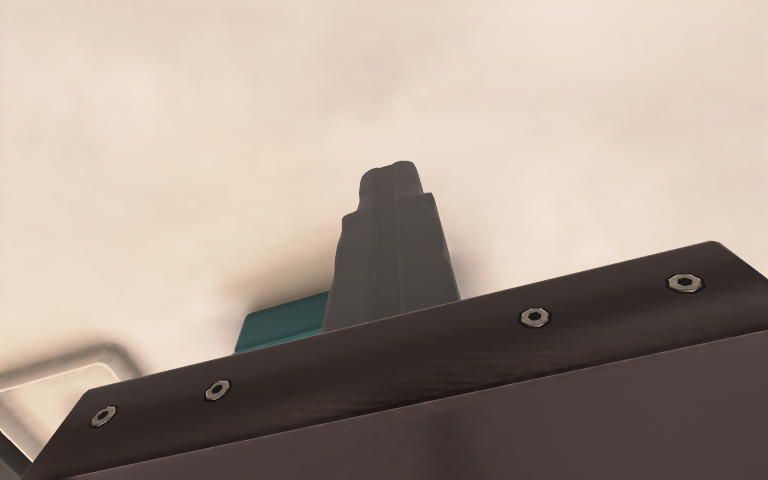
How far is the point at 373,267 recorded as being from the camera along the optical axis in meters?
0.114

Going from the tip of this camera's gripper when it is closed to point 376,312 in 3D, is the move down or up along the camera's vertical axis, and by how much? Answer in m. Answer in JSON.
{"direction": "down", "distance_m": 0.034}

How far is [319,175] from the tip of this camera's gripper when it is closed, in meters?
0.098

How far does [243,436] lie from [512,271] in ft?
0.878

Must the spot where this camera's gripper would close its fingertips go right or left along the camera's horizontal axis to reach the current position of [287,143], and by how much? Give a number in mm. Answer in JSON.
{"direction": "left", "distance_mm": 58}

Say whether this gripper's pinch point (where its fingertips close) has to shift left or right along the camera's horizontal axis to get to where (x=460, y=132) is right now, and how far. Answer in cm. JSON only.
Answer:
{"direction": "right", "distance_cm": 3.9}

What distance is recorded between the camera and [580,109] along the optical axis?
0.263 metres

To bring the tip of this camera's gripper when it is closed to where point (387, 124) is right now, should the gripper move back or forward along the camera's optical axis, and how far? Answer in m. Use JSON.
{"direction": "forward", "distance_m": 0.076}

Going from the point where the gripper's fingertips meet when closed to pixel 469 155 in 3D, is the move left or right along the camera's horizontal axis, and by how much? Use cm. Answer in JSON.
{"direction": "right", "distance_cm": 4.6}

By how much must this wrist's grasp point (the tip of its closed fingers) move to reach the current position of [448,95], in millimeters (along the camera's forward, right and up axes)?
(70, 31, 60)

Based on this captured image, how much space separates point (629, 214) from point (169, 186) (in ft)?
0.923

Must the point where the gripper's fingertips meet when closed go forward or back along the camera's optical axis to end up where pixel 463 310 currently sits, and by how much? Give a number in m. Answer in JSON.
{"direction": "back", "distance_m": 0.111}

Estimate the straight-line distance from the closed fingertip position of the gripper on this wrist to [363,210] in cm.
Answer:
4.2

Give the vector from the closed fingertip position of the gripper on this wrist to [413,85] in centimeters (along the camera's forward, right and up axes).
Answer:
(6.7, 1.2, 6.5)

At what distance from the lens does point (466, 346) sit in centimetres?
6.7

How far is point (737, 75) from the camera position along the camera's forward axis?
10.22 inches

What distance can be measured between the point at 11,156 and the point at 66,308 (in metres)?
0.102

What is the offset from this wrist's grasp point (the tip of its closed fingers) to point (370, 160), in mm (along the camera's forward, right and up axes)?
(84, -12, 27)

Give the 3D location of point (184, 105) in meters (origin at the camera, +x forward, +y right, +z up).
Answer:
(0.249, -0.107, 0.072)

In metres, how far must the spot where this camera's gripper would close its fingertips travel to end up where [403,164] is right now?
0.016
